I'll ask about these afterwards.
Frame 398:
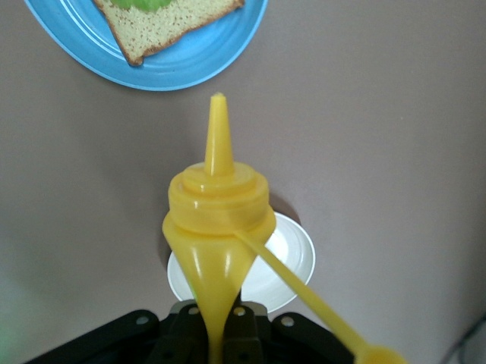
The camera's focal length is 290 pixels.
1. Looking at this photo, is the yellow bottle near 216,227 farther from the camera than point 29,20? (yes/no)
no
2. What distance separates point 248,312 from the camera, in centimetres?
11.7 centimetres
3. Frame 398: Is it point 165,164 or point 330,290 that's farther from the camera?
point 330,290
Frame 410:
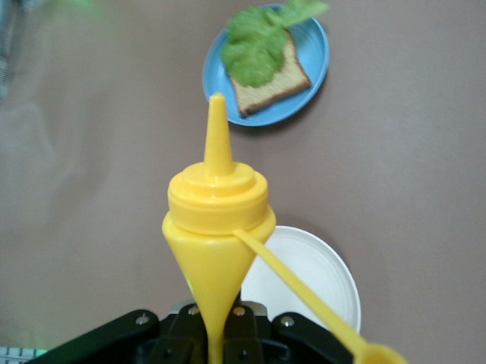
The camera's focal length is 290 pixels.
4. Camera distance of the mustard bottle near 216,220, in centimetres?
9.6 centimetres
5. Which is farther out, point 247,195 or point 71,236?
point 71,236
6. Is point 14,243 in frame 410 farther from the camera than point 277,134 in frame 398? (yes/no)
yes
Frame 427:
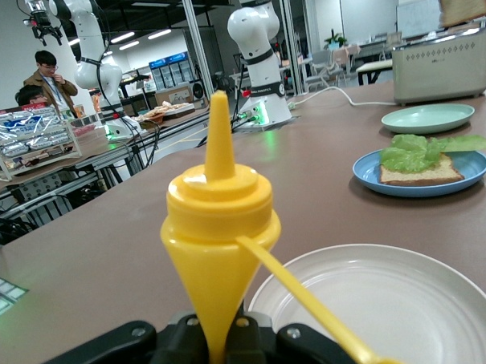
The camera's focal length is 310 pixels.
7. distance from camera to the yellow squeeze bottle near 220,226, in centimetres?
9.7 centimetres
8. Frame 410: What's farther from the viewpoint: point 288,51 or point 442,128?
point 288,51
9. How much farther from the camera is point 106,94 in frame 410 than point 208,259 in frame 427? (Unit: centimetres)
50.2 centimetres
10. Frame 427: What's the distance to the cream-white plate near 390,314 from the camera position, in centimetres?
27.1 centimetres
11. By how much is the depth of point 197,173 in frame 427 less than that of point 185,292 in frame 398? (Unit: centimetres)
29.8 centimetres
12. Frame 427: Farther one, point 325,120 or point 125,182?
point 325,120
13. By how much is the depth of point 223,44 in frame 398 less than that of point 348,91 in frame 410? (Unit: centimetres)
14.2 centimetres
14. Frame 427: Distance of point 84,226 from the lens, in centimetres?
64.2 centimetres
